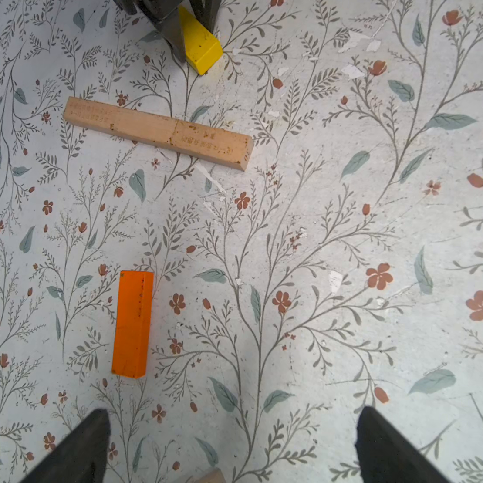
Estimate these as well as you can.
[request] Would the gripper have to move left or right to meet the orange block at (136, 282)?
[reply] Left.
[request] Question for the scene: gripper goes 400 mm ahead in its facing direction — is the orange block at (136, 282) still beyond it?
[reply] No.
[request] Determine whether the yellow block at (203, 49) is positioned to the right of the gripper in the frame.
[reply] No.
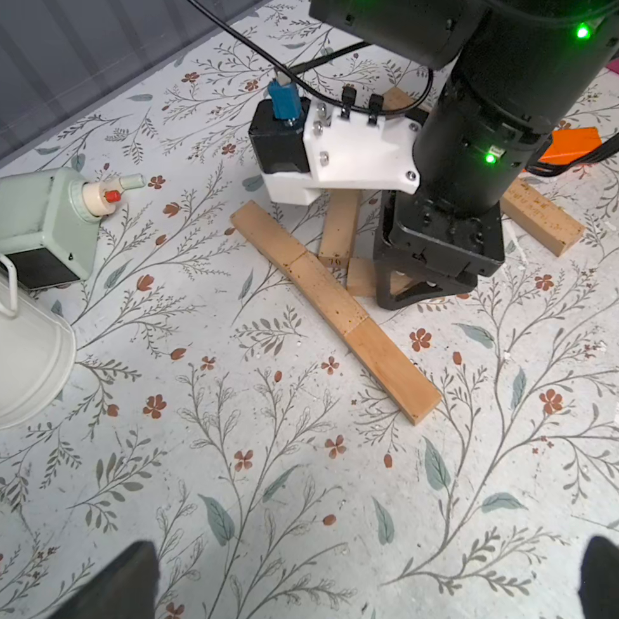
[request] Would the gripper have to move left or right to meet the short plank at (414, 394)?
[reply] Right.
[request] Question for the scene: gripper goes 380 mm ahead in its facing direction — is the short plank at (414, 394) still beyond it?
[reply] No.
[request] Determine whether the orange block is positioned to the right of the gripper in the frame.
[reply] Yes.
